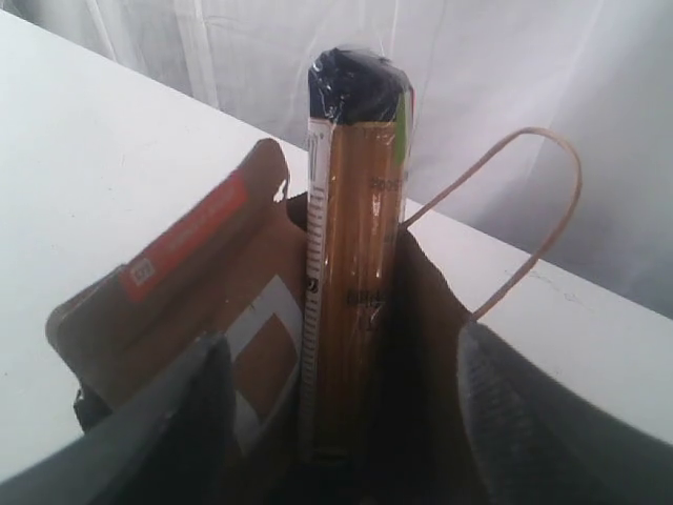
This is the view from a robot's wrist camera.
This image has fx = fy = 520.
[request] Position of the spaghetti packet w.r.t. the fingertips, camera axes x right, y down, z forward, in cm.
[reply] (1.0, -2.8, 13.4)
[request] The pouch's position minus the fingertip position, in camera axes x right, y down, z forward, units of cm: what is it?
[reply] (-5.8, -1.2, 8.4)
